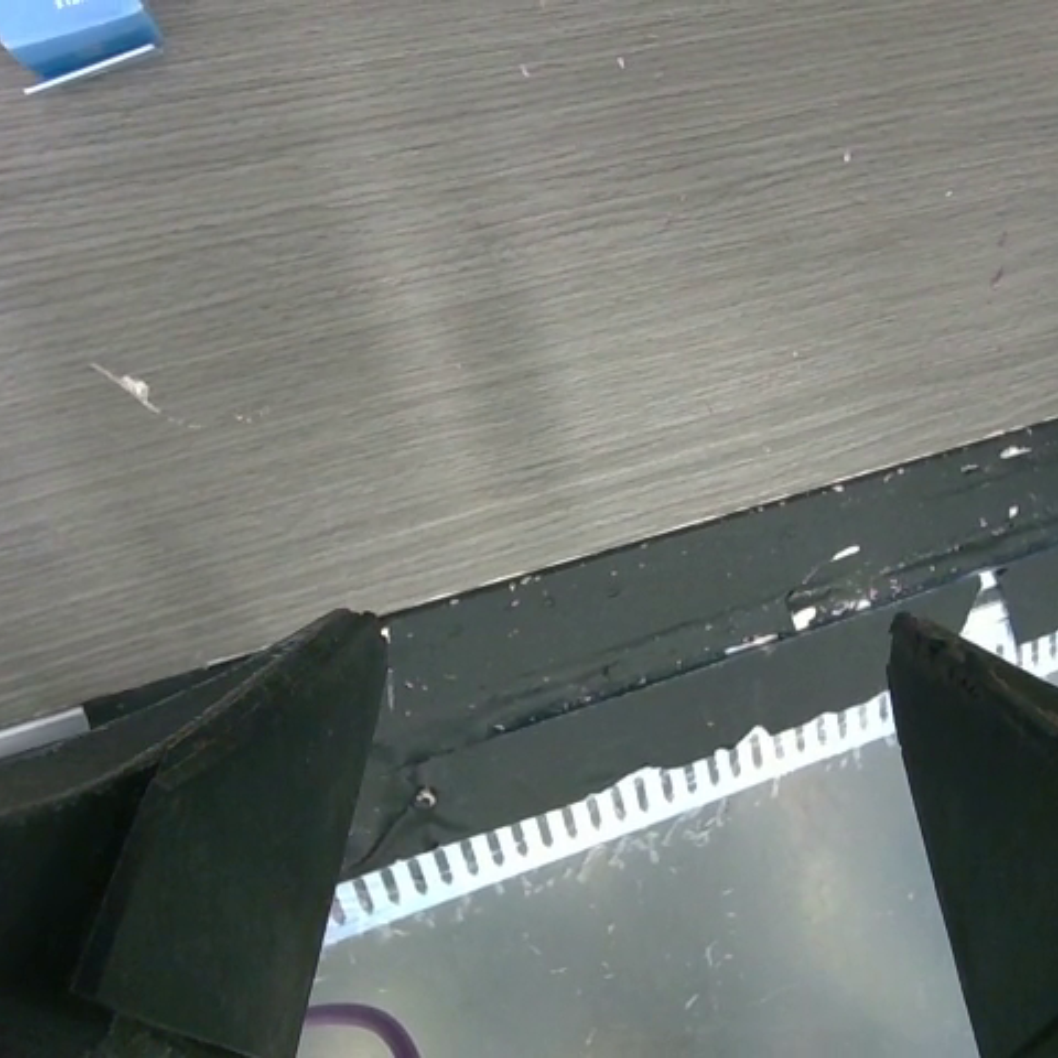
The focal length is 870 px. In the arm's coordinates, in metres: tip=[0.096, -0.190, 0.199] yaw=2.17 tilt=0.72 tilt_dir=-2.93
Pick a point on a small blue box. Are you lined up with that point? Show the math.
Small blue box: pixel (58, 38)
Going straight down, the gripper lands at: (478, 477)
Offset right in the image: about -0.111 m
Offset up in the image: about 0.128 m
Image right, in the arm's axes = (cos(yaw), sin(yaw)) = (cos(2.17), sin(2.17)) = (-0.564, 0.826)
Image up, in the arm's axes = (-sin(yaw), cos(yaw)) = (-0.826, -0.564)
Move = offset right * image right + offset up * image up = -0.111 * (-0.564, 0.826) + 0.128 * (-0.826, -0.564) = (-0.043, -0.164) m
Target = tip + move = (0.096, -0.190) + (-0.043, -0.164) = (0.053, -0.354) m
Distance to move = sqrt((-0.043)^2 + (-0.164)^2) = 0.170 m
Lined up (within 0.02 m)? 0.170 >= 0.02, so no
